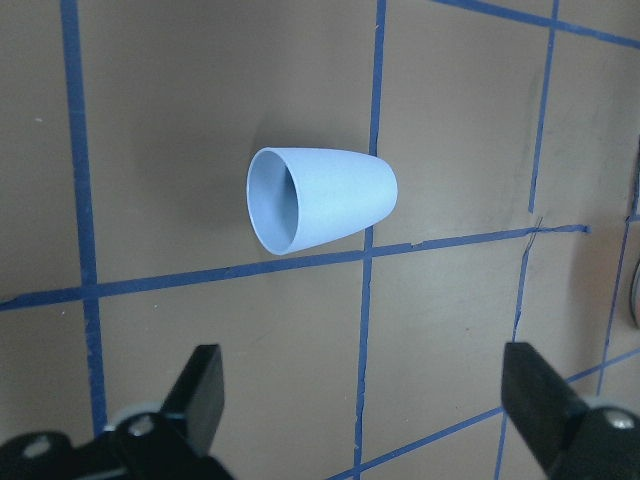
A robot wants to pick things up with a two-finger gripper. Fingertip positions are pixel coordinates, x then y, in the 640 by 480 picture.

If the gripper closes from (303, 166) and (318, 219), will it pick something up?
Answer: No

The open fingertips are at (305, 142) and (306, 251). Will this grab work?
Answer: Yes

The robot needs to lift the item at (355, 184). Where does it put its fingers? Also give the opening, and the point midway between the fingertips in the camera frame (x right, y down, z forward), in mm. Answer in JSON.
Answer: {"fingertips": [[330, 135], [332, 248]], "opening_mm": 88, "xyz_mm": [2, -35, 366]}

